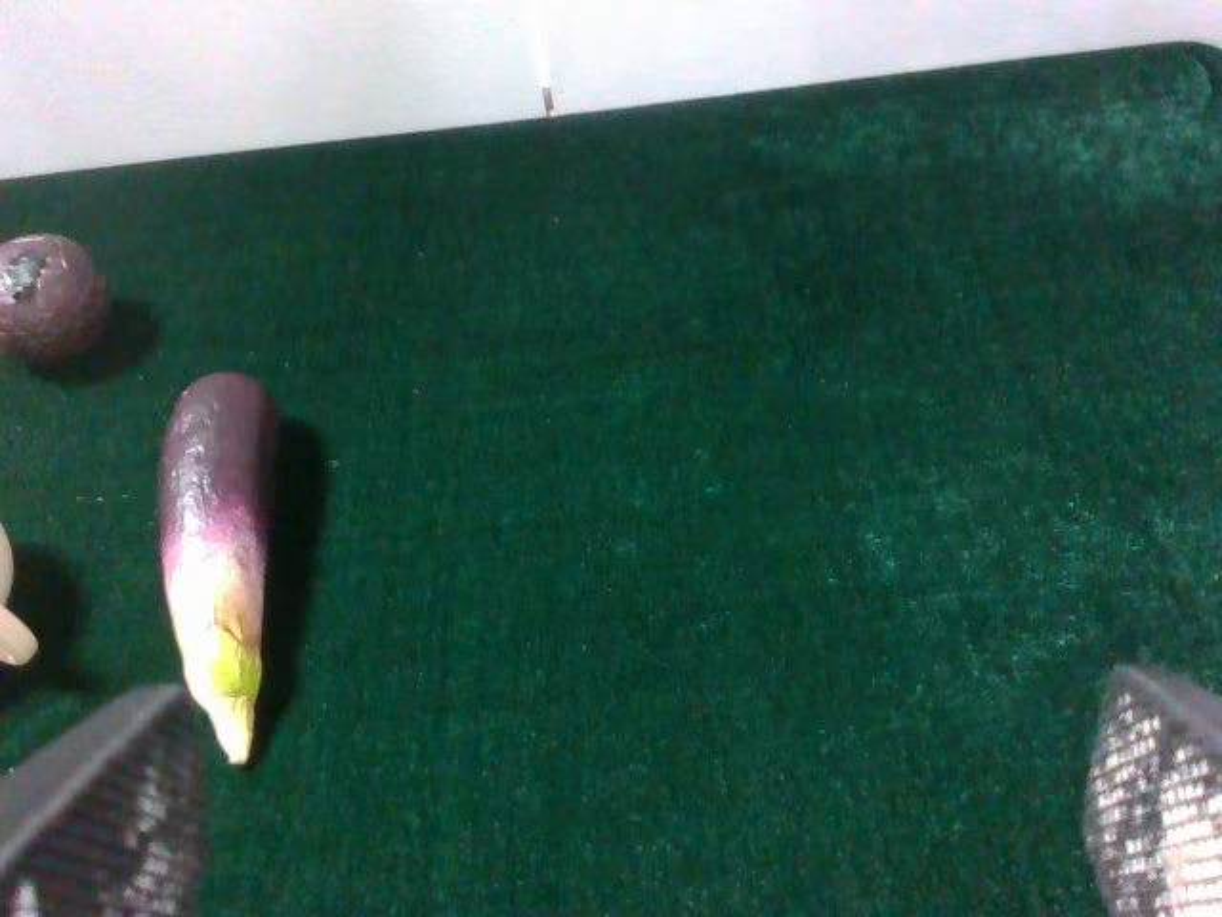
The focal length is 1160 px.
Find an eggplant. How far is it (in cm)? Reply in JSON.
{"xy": [216, 554], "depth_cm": 44.2}
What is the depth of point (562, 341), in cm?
54.9
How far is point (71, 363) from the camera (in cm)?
56.8
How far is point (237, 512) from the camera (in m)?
0.455
